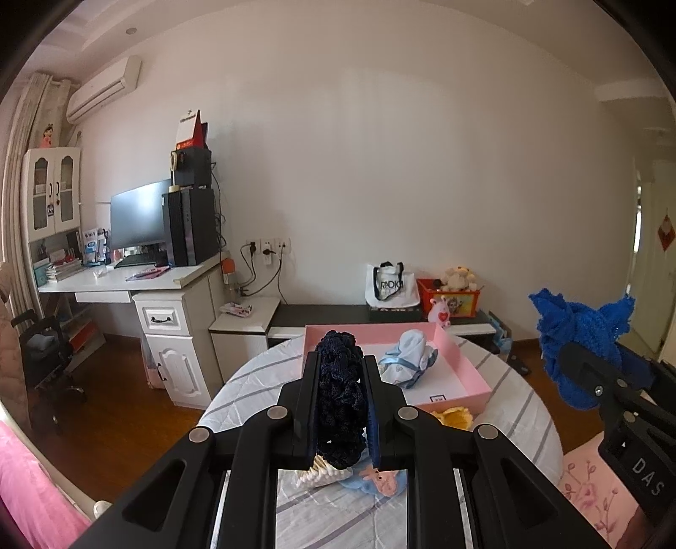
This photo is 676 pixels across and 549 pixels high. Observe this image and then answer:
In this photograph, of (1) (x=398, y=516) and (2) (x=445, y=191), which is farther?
(2) (x=445, y=191)

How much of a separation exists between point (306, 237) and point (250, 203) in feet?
1.34

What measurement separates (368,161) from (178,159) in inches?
41.18

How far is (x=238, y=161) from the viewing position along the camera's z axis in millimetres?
1355

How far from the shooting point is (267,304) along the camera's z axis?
1.44 m

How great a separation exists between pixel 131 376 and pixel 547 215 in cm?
311.0

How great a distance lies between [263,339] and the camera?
1.22 metres

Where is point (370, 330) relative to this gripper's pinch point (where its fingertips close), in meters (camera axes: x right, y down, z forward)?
(0.060, 0.033, 0.392)

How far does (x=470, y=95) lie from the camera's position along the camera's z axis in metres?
1.15

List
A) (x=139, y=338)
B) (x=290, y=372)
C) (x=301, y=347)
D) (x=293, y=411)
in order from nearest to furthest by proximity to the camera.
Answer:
(x=293, y=411)
(x=290, y=372)
(x=301, y=347)
(x=139, y=338)

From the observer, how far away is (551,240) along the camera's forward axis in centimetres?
151.4

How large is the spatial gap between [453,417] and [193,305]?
1.11m

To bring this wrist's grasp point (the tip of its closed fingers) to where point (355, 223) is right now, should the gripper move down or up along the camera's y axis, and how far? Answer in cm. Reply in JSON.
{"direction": "up", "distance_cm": 46.6}

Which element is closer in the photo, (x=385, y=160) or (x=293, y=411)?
(x=293, y=411)

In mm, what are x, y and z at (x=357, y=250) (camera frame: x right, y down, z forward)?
(99, -276, 1587)

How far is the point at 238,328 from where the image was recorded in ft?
3.98

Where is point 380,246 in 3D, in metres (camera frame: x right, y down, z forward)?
(0.240, -0.299, 1.575)

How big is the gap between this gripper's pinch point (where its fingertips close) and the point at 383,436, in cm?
6.5

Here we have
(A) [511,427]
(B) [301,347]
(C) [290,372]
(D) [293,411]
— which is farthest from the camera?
(B) [301,347]

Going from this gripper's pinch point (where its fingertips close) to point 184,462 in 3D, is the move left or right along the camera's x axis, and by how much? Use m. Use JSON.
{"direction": "left", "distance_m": 0.041}

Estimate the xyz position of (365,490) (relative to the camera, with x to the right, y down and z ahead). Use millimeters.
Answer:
(27, 220, 238)

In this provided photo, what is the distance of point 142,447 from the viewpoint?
33.63 inches

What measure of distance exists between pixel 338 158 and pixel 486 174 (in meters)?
0.94

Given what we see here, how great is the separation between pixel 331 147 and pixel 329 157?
66 mm

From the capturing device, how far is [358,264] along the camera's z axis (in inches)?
63.81

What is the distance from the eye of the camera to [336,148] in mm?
1336

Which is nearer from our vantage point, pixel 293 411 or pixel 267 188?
pixel 293 411
